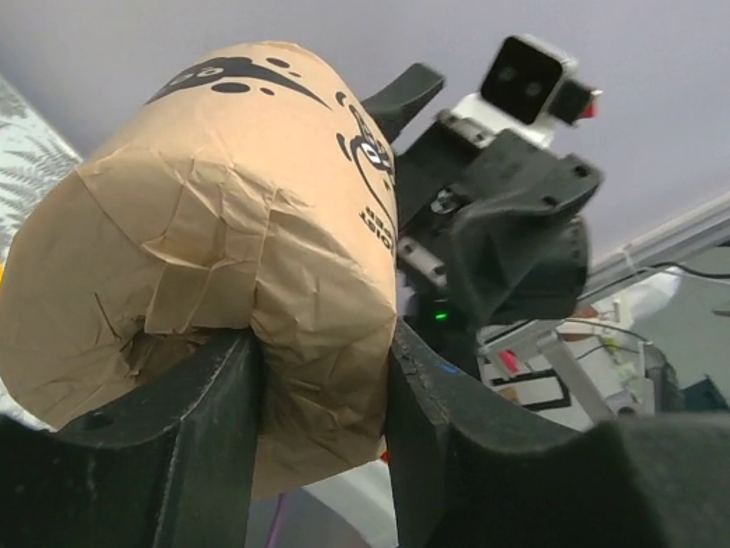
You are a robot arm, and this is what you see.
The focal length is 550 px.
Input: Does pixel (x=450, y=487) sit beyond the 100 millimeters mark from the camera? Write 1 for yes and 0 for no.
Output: 0
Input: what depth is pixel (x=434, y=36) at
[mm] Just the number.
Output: 574
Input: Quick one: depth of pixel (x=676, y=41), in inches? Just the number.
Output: 22.1
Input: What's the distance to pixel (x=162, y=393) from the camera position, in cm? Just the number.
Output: 8.6
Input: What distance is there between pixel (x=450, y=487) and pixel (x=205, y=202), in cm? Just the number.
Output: 6.6
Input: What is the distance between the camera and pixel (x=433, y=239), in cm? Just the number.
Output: 30.3
